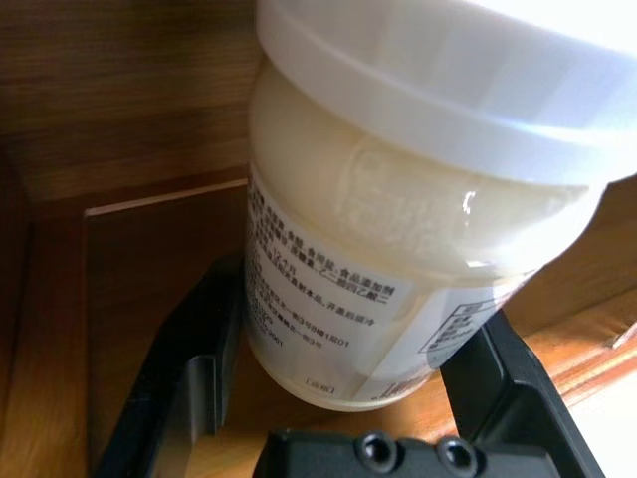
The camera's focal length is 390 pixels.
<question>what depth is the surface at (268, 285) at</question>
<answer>0.069 m</answer>
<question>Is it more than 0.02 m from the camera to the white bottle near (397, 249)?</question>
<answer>Yep</answer>
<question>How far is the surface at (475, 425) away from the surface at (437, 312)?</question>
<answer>0.035 m</answer>
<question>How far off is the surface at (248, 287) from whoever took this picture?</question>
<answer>0.079 m</answer>
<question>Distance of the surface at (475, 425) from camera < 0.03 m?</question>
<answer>Nope</answer>
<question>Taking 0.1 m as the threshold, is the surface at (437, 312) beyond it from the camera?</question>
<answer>Nope</answer>
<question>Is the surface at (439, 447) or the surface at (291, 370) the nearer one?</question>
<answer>The surface at (439, 447)</answer>
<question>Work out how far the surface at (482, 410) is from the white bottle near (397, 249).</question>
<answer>0.046 m</answer>
